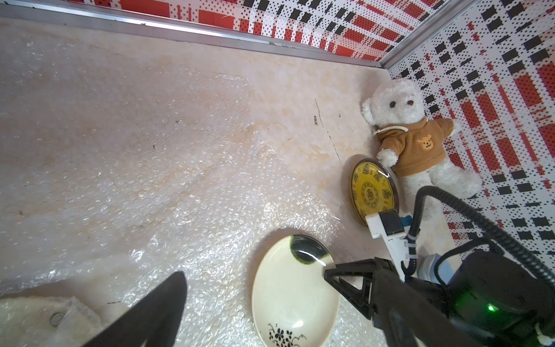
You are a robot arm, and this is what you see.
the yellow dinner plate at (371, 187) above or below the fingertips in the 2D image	above
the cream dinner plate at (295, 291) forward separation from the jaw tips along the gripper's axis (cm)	12.7
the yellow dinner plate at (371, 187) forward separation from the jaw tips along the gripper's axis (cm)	31.7
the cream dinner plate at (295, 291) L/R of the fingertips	right
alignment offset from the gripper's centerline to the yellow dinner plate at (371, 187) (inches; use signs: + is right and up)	+8.2, -5.6
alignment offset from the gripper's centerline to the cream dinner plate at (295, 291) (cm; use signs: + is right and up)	+2.4, -20.1
